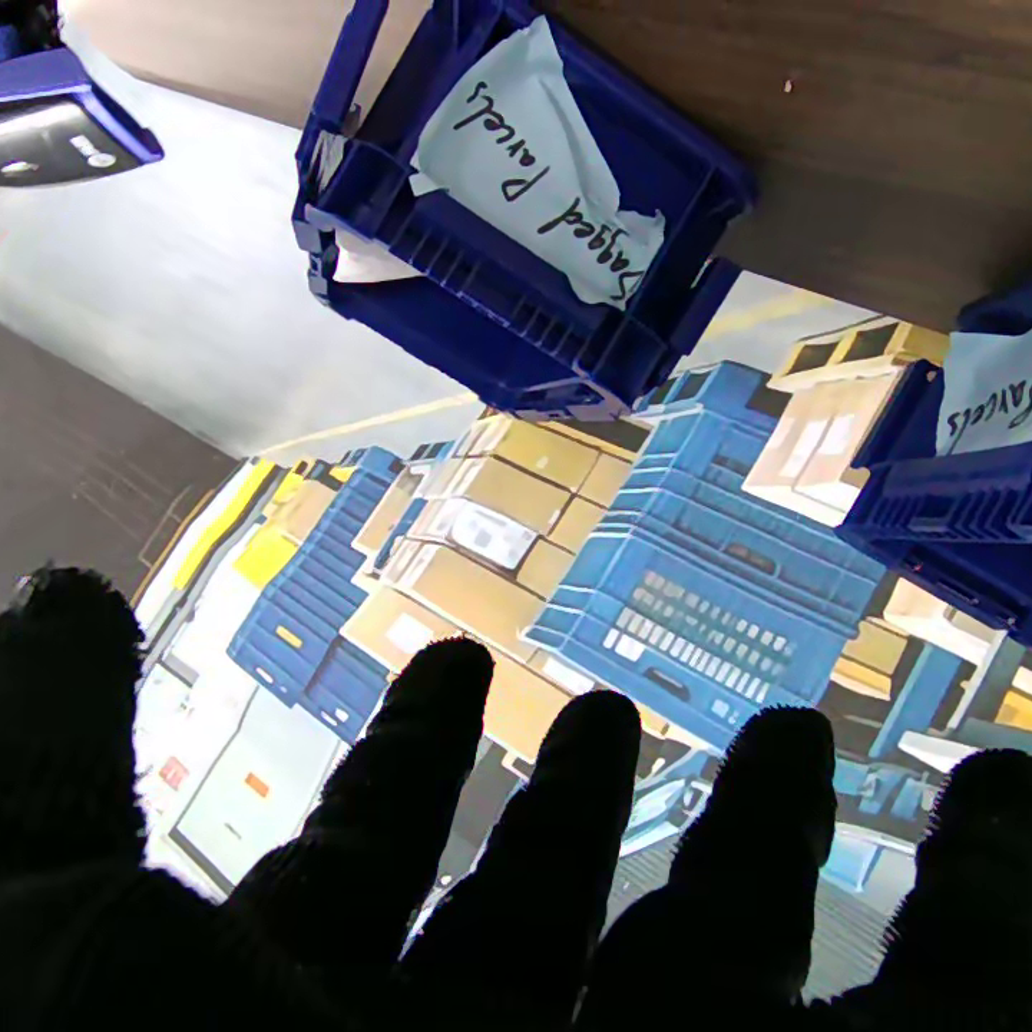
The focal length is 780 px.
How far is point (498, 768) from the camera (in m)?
0.53
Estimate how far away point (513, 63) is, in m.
0.36
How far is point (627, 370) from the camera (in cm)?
38.5
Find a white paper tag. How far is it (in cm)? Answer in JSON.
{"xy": [510, 155], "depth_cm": 37.1}
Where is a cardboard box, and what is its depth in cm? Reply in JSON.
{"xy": [536, 449], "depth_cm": 62.6}
